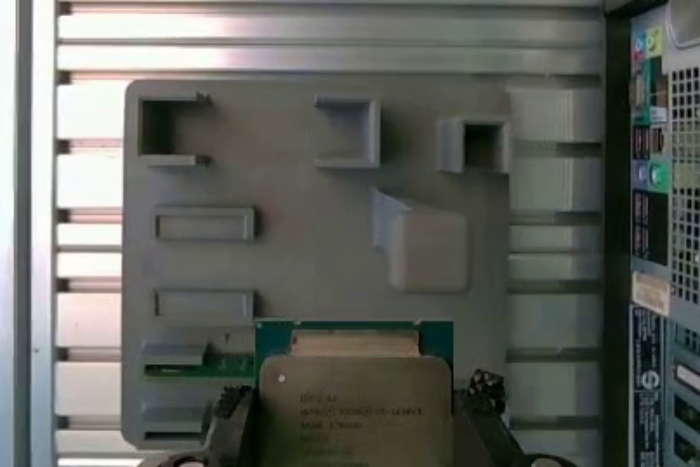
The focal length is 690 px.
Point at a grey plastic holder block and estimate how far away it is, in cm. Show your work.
Pixel: (178, 223)
Endpoints: (153, 223), (254, 223)
Size in the image = 254 - 153 = 101 px
Physical size ≈ 5.6 cm
Depth = focal length × physical size / size in the image = 690 × 5.6 / 101 = 38.3 cm
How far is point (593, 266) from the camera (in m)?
0.396
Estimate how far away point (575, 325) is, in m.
0.396
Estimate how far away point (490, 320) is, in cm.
39.0
